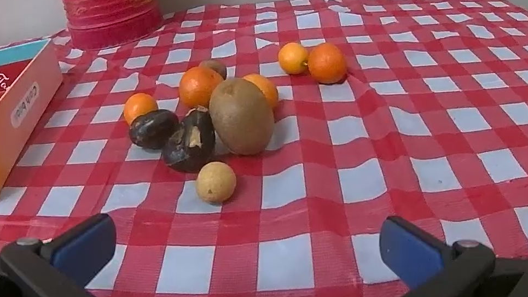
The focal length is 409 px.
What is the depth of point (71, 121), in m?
0.379
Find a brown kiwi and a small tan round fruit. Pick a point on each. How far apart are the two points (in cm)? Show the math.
Brown kiwi: at (242, 116), depth ≈ 27.4 cm
Small tan round fruit: at (216, 182), depth ≈ 25.1 cm
Gap across the image ≈ 4.4 cm
Depth gap = 27.4 - 25.1 = 2.3 cm
Straight-line distance = sqrt(gap across the image^2 + depth gap^2) = sqrt(4.4^2 + 2.3^2) = 5.0 cm
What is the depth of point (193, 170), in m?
0.286
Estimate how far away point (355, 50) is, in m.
0.440
